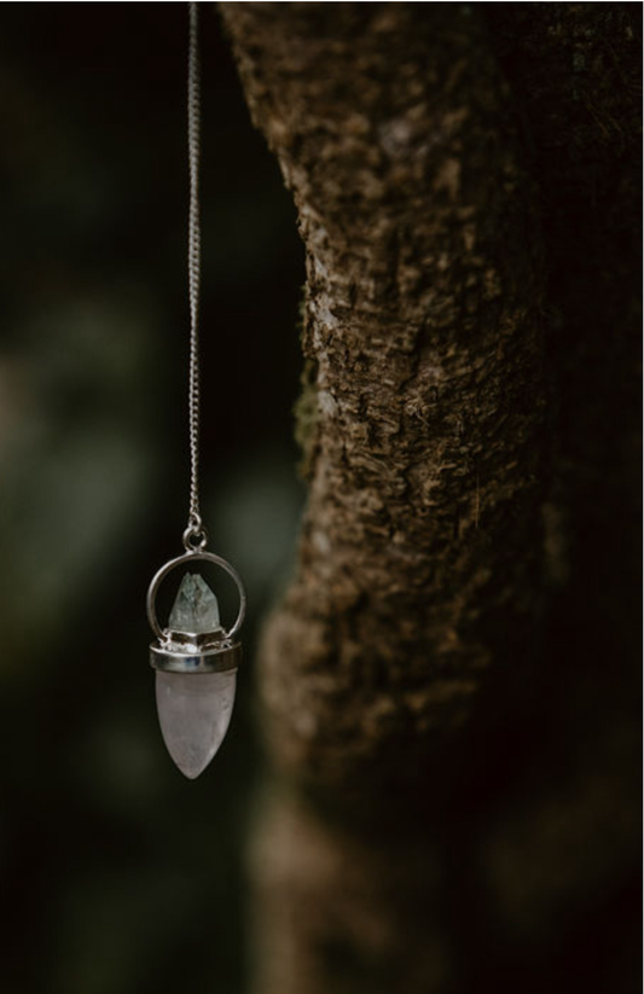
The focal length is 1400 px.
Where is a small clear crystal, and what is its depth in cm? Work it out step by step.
Position in the image: (195, 606)
Endpoints: (193, 573), (195, 633)
Size in the image = sqrt((195 - 193)**2 + (633 - 573)**2) = 60 px
Physical size ~ 1.1 cm
Distance = focal length * physical size / size in the image = 1400 * 1.1 / 60 = 25.7 cm
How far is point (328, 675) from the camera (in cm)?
30.1
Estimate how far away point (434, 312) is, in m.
0.222
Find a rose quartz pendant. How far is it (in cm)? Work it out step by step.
Position in the image: (193, 667)
Endpoints: (193, 553), (193, 778)
Size in the image = 778 - 553 = 225 px
Physical size ~ 4.0 cm
Distance = focal length * physical size / size in the image = 1400 * 4.0 / 225 = 24.9 cm
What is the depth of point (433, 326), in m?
0.224
